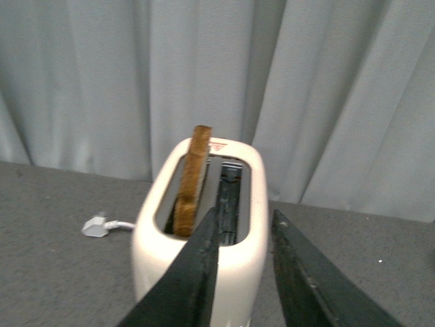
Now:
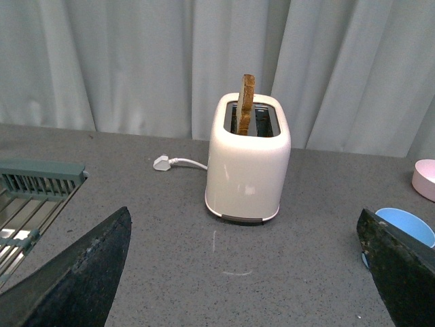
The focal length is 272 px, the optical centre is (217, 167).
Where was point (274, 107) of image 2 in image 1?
[250, 168]
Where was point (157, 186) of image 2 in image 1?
[79, 266]
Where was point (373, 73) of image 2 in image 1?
[398, 115]
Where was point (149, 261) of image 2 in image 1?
out of view
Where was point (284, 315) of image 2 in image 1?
out of view
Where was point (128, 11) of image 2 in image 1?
[59, 13]
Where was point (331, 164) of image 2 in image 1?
[333, 232]
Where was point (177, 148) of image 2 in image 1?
[128, 197]
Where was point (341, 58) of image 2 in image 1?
[355, 94]
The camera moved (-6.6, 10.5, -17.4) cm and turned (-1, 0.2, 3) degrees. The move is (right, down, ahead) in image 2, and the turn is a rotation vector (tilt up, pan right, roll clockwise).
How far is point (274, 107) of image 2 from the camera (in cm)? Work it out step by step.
Match in image 1: (250, 168)
Lens distortion: small
Corrected for the turn = (250, 168) rotated by (1, -0.2, -3) degrees = (249, 162)
Shift in y = 162 − 107 = 55 px
Pixels from centre = 162 − 167 = -5 px
Depth = (focal length × move down − pixels from centre × move ahead) ÷ shift = (272 × 10.5 − (-5) × (-17.4)) ÷ 55 = (2856 − 87) ÷ 55 = 2769 ÷ 55 = 50.3 cm
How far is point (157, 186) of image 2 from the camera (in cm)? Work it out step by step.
Match in image 1: (79, 266)
Lens distortion: small
Corrected for the turn = (79, 266) rotated by (1, -0.2, -3) degrees = (84, 268)
Shift in y = 268 − 186 = 82 px
Pixels from centre = 268 − 167 = 101 px
Depth = (focal length × move down − pixels from centre × move ahead) ÷ shift = (272 × 10.5 − 101 × (-17.4)) ÷ 82 = (2856 − (-1757.4)) ÷ 82 = 4613.4 ÷ 82 = 56.3 cm
